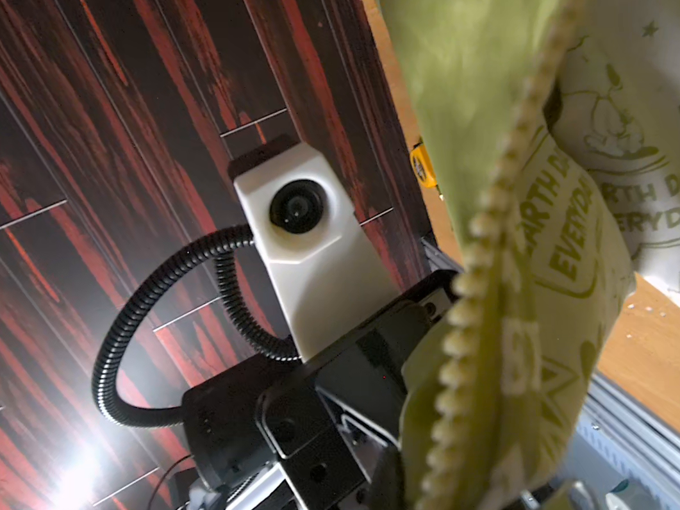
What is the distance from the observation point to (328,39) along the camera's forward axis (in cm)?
69.0

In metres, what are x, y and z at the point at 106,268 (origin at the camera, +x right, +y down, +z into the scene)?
(-0.349, 0.016, 0.729)

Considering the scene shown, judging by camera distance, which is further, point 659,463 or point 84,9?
point 84,9

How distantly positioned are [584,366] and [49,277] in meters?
0.774

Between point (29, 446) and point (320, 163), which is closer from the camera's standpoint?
point (320, 163)

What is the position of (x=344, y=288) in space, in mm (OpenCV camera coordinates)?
(4, 13, 181)

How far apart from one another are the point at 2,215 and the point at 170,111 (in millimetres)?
260

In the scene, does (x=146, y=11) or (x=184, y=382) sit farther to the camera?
(x=184, y=382)

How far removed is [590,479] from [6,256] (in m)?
0.861

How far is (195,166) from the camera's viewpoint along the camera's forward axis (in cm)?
71.0

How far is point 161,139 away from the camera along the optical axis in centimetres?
68.6

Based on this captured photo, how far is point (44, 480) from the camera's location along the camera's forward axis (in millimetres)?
816

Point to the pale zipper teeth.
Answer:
(522, 122)

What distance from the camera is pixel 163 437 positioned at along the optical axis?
84.6 centimetres

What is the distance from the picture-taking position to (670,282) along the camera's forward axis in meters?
0.186

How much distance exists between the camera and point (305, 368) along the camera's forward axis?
7.08 inches

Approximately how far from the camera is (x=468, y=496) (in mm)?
77

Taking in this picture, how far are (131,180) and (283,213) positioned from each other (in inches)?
24.24
